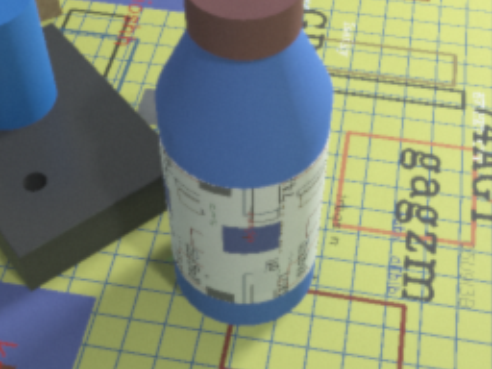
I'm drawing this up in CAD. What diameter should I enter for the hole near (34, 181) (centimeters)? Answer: 0.9
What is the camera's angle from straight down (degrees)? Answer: 38
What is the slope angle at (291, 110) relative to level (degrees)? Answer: 65
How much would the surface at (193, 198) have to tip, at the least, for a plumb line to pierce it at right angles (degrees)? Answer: 90
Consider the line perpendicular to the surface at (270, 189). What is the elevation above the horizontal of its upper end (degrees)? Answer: 1
